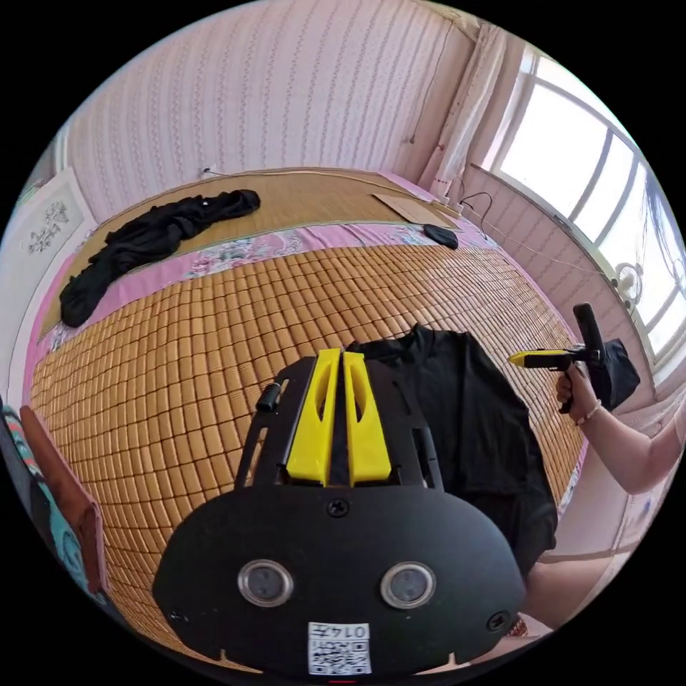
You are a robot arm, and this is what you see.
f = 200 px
Judge whether the cardboard sheet located at (403, 204) lies more than 200 cm away from the camera. Return a boolean. False
Camera distance of the bamboo mat located at (179, 343)? Use a full sentence. Measured from the camera, the bamboo mat located at (179, 343) is 30.1 cm away.
Which is nearer in depth, the black short sleeve located at (471, 422) or the spot at pixel (390, 184)? Use a full sentence. Of the black short sleeve located at (471, 422) and the spot at pixel (390, 184), the one in front from the camera's view is the black short sleeve located at (471, 422).
The cardboard sheet located at (403, 204) and the black short sleeve located at (471, 422): distance? Use a full sentence. The distance separating the cardboard sheet located at (403, 204) and the black short sleeve located at (471, 422) is roughly 103.6 cm.
How far off is the bamboo mat located at (179, 343) from the spot at pixel (359, 191)? Use a full sentence. The spot at pixel (359, 191) and the bamboo mat located at (179, 343) sit about 105.6 cm from each other.
